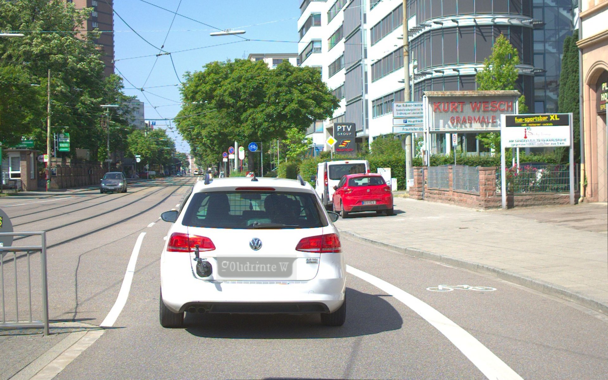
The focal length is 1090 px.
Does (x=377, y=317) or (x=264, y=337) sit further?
(x=377, y=317)

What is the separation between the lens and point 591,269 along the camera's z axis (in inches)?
592

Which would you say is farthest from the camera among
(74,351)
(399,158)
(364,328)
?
(399,158)

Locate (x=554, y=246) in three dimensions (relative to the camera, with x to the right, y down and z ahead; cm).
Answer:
(451, 106, 1939)

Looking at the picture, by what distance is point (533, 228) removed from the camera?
78.0 feet

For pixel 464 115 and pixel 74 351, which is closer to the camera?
pixel 74 351

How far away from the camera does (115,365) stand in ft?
27.5

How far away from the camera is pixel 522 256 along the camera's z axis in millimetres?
17579

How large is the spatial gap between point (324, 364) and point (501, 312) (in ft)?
12.2

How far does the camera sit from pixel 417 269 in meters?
17.0

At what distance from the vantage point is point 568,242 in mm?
19928

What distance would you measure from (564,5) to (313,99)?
17.8 m

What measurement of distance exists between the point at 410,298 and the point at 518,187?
867 inches

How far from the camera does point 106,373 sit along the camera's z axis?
8.11 metres

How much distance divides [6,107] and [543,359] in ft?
208

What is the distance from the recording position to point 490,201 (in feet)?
112

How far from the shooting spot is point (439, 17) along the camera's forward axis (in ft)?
232

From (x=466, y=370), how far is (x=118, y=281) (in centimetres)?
781

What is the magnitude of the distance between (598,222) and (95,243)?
11.4 m

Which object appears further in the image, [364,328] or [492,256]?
[492,256]

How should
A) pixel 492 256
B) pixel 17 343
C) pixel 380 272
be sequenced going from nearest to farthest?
pixel 17 343
pixel 380 272
pixel 492 256

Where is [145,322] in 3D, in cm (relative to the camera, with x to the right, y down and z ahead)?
(-156, 135, 1083)

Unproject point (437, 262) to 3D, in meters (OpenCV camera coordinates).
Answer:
(2.30, 1.30, 18.48)
